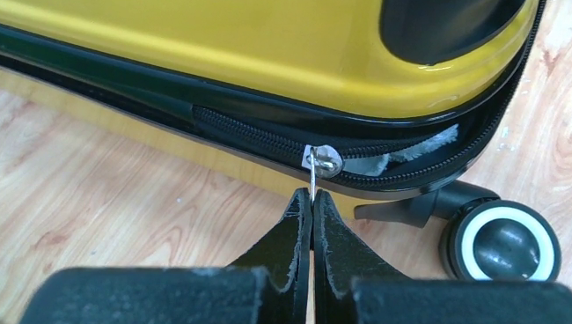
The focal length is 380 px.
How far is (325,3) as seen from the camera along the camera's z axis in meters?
0.10

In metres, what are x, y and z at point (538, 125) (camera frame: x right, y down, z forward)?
(0.183, -0.027, 0.261)

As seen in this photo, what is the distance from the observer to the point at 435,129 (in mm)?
125

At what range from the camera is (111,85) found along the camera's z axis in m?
0.15

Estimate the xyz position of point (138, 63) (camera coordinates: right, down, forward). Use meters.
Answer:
(-0.055, -0.037, 0.145)

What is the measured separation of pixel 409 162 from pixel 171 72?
9.1 cm

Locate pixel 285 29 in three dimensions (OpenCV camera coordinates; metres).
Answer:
(0.000, -0.039, 0.110)

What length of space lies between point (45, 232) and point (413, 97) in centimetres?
29.2

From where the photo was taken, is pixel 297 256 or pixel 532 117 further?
pixel 532 117

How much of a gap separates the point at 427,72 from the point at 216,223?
20.3 cm

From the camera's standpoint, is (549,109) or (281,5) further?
(549,109)

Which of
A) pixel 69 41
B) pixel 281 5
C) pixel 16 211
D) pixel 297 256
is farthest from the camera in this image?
pixel 16 211

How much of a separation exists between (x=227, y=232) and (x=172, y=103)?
0.470 ft

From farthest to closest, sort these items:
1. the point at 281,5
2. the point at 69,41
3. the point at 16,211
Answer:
the point at 16,211
the point at 69,41
the point at 281,5

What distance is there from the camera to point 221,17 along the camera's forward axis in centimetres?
11.7

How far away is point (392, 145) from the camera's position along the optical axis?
0.13 meters

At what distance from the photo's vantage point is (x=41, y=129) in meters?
0.33

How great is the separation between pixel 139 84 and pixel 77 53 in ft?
0.09

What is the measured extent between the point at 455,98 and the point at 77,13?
5.41 inches

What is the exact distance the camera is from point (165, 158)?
0.988ft

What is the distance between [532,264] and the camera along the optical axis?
0.18m

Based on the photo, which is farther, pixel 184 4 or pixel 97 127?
pixel 97 127

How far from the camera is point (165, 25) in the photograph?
12.9 centimetres
